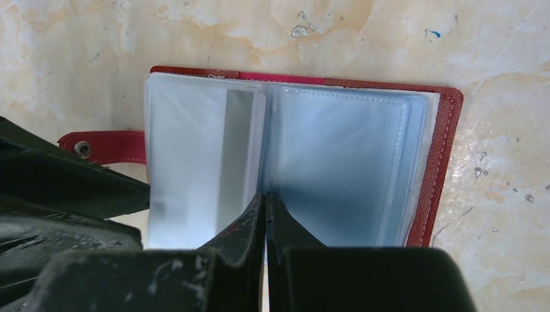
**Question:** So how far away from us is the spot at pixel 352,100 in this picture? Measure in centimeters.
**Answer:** 12.6

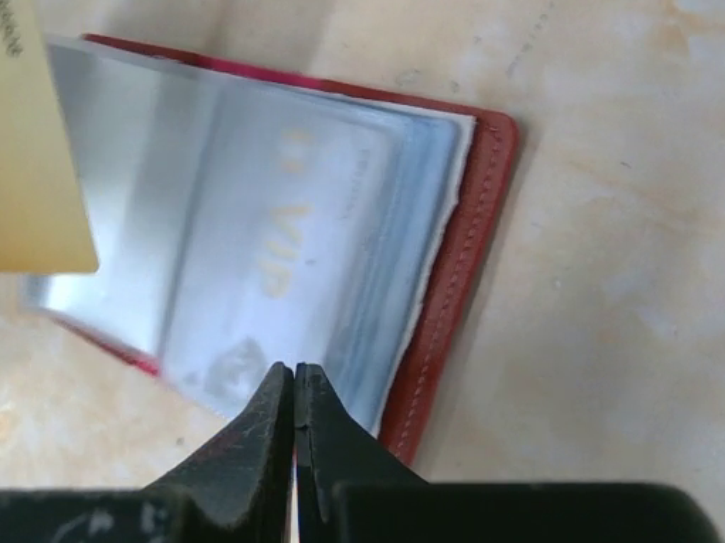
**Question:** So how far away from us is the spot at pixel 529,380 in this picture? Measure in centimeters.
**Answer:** 14.9

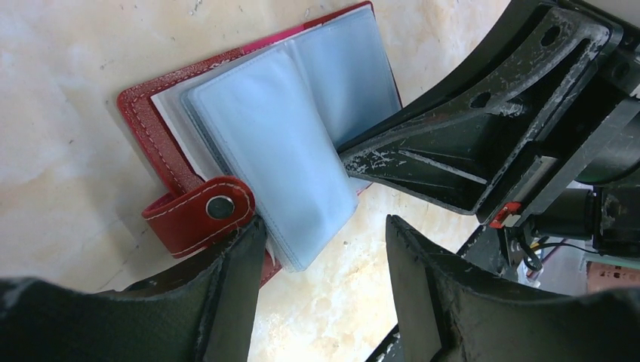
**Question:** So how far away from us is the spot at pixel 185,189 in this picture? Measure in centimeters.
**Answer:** 13.0

